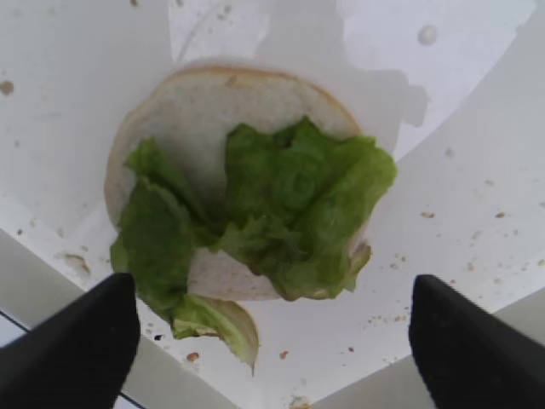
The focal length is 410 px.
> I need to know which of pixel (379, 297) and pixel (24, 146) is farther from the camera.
pixel (379, 297)
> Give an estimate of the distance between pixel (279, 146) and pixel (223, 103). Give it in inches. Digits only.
0.9
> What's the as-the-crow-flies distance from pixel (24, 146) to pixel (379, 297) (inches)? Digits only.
6.1
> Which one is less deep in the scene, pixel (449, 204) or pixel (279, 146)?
pixel (279, 146)
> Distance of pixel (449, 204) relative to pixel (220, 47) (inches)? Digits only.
4.0
